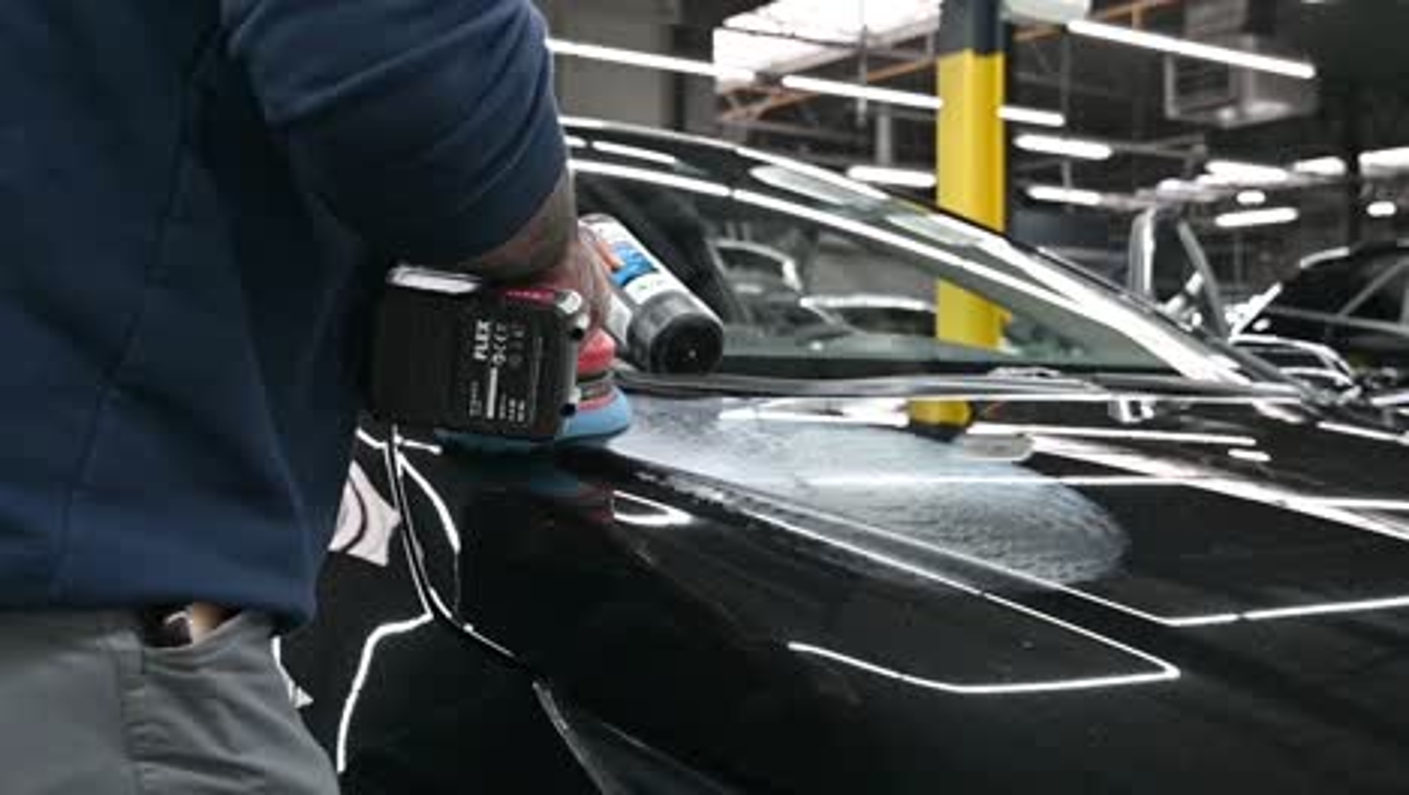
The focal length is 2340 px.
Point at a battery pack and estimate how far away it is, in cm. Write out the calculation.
Position in the image: (474, 356)
Edges: (374, 344), (576, 365)
Span in the image = sqrt((576 - 374)^2 + (365 - 344)^2) = 203 px
Physical span: about 12.1 cm
Depth = focal length * physical span / span in the image = 2340 * 12.1 / 203 = 139.5 cm
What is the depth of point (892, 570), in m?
1.602
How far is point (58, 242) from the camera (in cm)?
122.6
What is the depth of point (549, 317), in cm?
137.2
